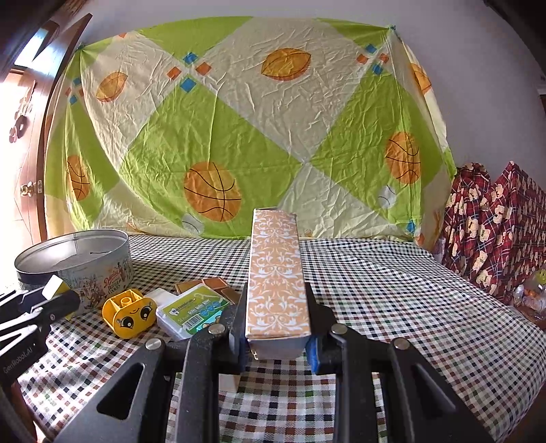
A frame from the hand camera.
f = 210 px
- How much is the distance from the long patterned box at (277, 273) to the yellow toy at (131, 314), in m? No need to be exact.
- 0.18 m
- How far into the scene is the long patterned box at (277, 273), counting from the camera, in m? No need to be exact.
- 0.09 m
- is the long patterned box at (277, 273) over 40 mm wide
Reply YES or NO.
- NO
